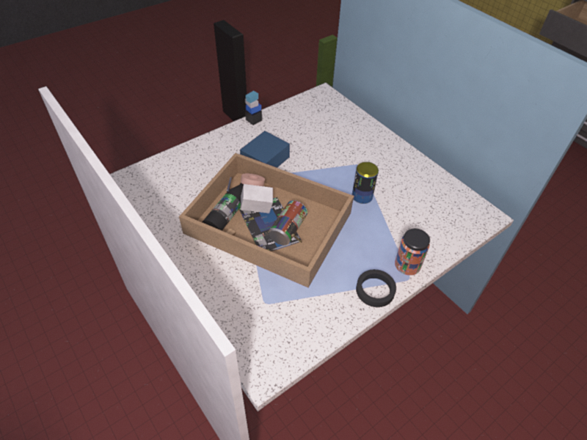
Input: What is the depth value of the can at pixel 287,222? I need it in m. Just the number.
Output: 1.30
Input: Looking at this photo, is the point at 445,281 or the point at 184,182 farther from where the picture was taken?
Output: point at 445,281
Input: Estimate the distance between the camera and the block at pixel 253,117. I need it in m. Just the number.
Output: 1.68
